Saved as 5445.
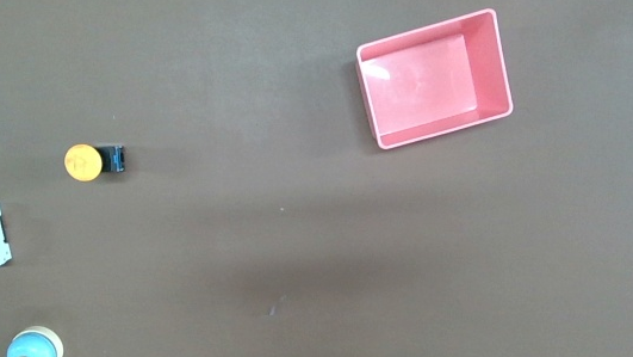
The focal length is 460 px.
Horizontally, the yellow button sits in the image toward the left.
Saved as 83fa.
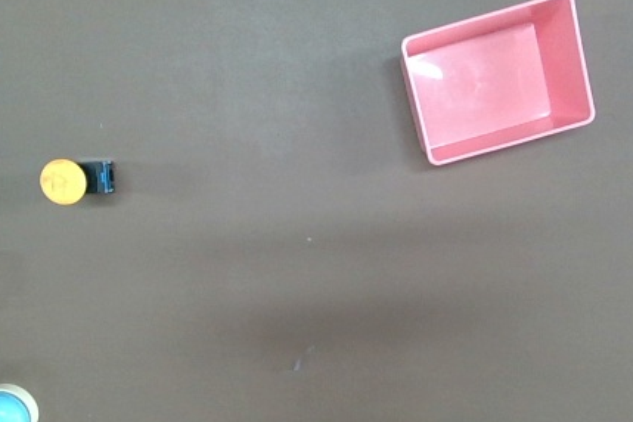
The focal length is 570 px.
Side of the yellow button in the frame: left.
